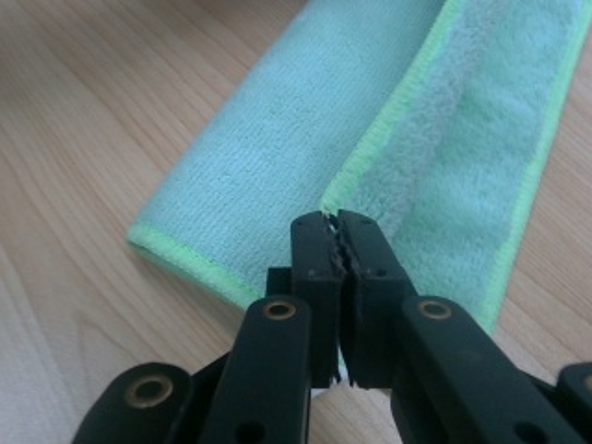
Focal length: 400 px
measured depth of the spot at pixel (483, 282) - 136 mm
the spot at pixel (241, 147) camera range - 170 mm
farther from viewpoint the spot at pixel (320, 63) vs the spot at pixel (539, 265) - The spot at pixel (320, 63)
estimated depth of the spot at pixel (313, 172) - 168 mm
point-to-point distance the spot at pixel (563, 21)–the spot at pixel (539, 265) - 130 mm
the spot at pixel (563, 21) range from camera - 196 mm
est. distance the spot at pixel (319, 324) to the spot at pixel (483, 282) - 84 mm
